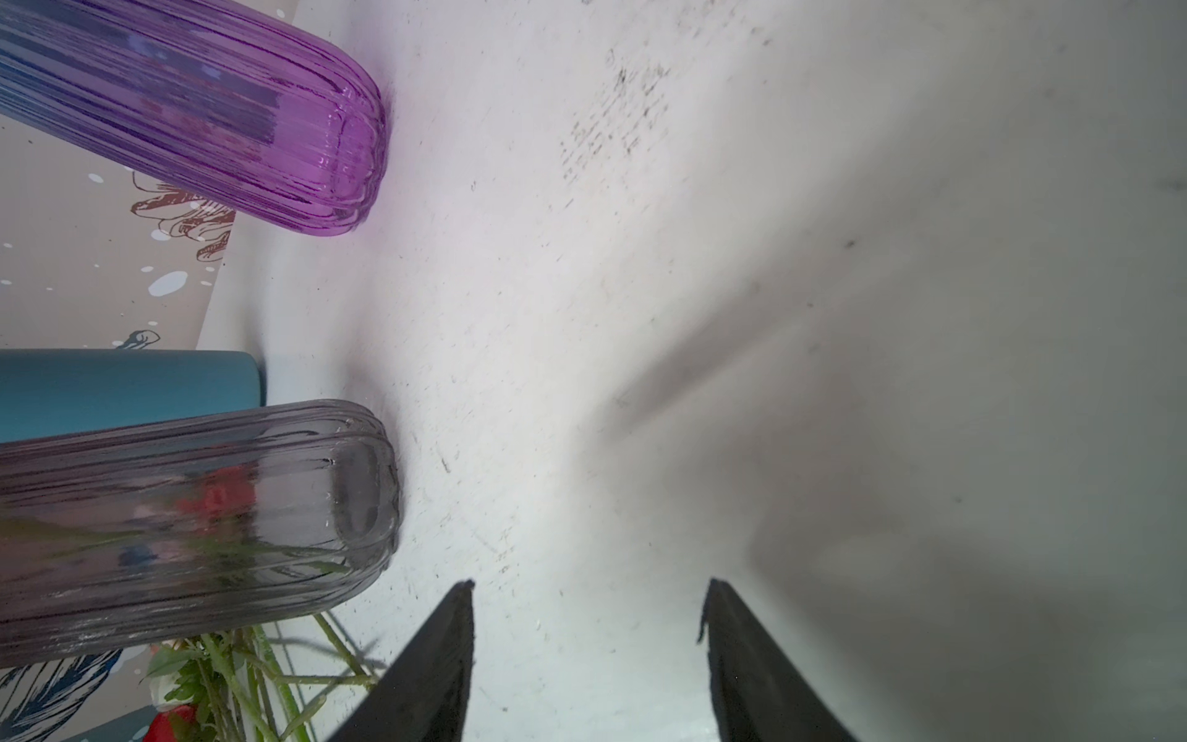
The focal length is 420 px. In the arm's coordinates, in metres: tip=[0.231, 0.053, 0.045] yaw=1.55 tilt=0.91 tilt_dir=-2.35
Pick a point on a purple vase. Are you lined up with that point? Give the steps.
Purple vase: pixel (216, 99)
Going straight down, the gripper lands at: (667, 563)
Gap right in the picture ≈ -0.202 m
Gap up in the picture ≈ 0.187 m
Picture right, in the arm's axes = (cos(yaw), sin(yaw)) = (cos(1.55), sin(1.55)) = (0.021, 1.000)
Picture up, in the arm's axes = (-sin(yaw), cos(yaw)) = (-1.000, 0.021)
Move = gap right × picture right + gap up × picture up = -0.202 × (0.021, 1.000) + 0.187 × (-1.000, 0.021) = (-0.191, -0.198) m
Goal = tip + move = (0.231, 0.053) + (-0.191, -0.198) = (0.040, -0.145) m
Length of the move = √((-0.191)² + (-0.198)²) = 0.275 m
Lined up (within 0.02 m)? 0.275 ≥ 0.02, so no
